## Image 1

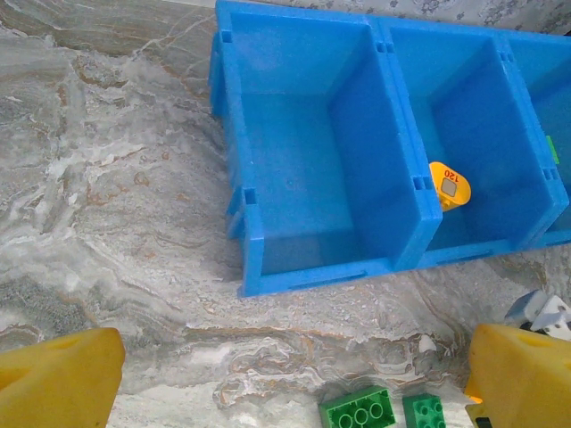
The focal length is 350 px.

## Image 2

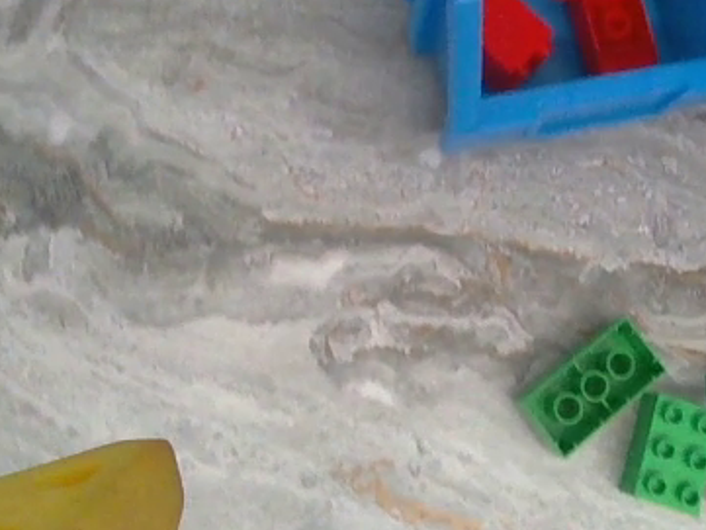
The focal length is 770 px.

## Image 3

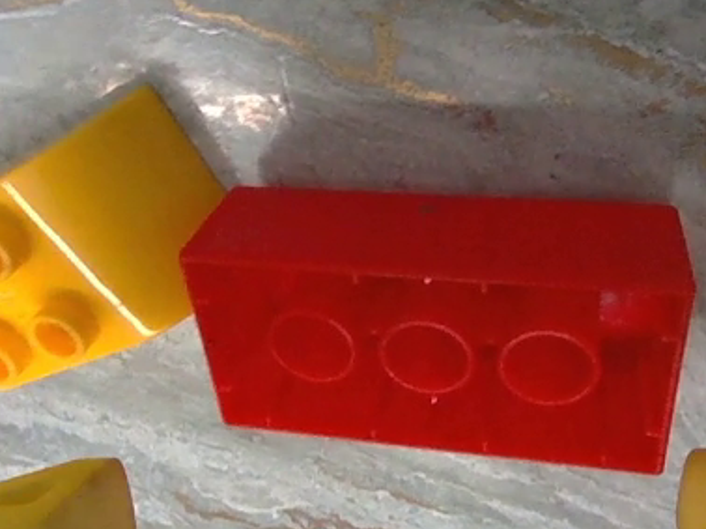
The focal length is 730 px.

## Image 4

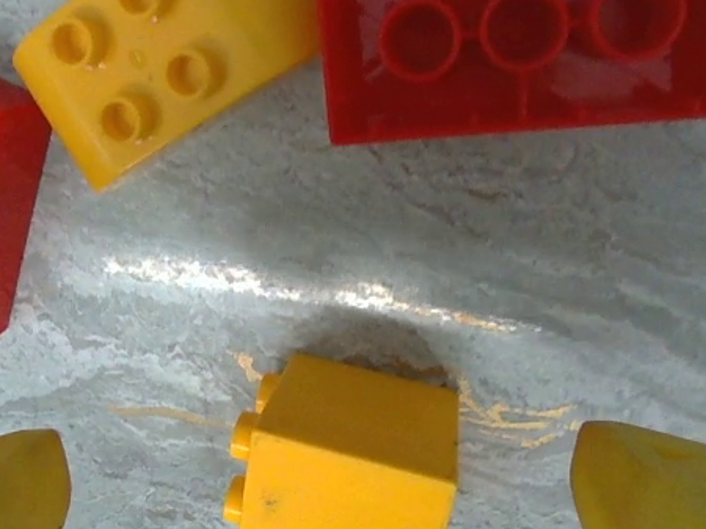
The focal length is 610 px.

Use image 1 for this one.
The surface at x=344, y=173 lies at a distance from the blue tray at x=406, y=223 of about 12 centimetres.
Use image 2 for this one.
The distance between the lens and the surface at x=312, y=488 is 36 centimetres.
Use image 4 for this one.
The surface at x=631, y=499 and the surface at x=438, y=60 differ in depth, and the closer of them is the surface at x=631, y=499.
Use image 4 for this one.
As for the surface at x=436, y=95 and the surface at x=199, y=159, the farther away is the surface at x=199, y=159.
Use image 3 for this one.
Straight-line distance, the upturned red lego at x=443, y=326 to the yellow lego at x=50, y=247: 6 centimetres.
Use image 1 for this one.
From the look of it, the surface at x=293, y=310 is 35 centimetres from the camera.
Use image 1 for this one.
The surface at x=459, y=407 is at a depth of 37 centimetres.
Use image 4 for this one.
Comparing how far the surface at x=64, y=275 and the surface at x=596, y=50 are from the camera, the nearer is the surface at x=596, y=50.
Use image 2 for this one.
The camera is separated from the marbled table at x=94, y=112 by 38 centimetres.
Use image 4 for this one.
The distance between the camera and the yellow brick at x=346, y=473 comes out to 11 centimetres.
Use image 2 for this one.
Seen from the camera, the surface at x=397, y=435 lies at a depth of 36 centimetres.
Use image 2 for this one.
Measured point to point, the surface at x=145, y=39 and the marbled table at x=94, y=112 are 4 centimetres apart.
